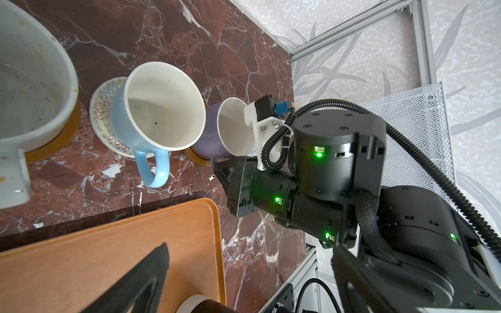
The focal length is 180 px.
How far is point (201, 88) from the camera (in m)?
0.344
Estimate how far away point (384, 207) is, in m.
0.159
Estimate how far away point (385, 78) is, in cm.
55.0
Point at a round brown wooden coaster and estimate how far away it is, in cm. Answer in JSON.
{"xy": [195, 160], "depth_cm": 30.8}
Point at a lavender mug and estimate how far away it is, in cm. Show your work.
Location: (211, 136)
Endpoints: (214, 104), (226, 157)
Span in pixels = sqrt((226 - 214)^2 + (157 - 104)^2) = 54 px
Actual span: about 7.7 cm
Distance from the camera = focal length * actual span / span in pixels = 180 * 7.7 / 54 = 25.7 cm
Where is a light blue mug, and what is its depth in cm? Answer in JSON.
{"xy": [122, 116], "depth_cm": 16.1}
